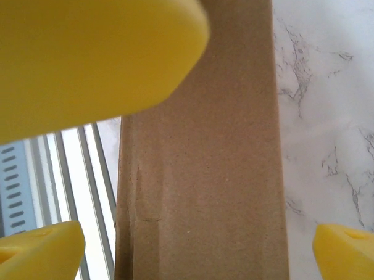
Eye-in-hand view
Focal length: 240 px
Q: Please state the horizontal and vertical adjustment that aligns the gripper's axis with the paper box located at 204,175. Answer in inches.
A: right 0.1 and up 1.0
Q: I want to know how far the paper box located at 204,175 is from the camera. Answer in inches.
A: 3.2
